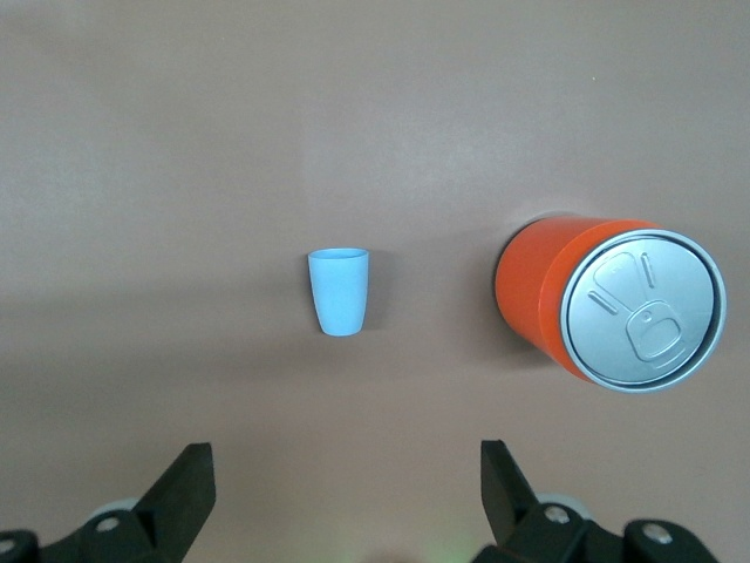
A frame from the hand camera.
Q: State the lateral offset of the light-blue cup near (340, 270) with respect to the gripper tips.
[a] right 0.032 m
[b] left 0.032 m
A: [b]
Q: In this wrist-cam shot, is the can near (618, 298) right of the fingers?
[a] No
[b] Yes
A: [b]
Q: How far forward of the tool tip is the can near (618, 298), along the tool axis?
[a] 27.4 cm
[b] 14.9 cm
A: [a]
